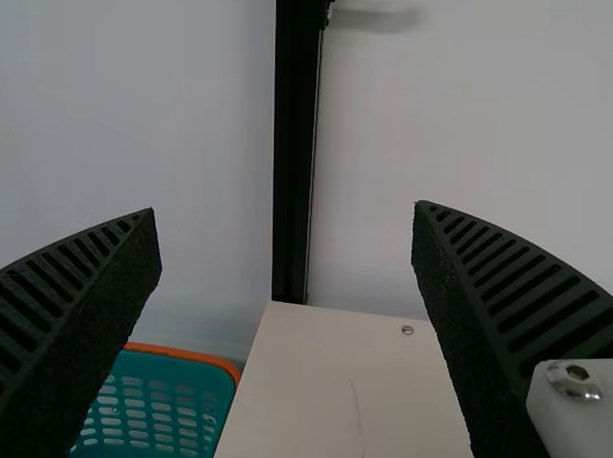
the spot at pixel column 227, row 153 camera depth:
0.52 m.
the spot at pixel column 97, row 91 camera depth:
0.50 m.
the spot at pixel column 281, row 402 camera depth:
0.46 m.
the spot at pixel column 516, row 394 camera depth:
0.07 m.
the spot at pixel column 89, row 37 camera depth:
0.47 m.
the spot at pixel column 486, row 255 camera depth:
0.10 m.
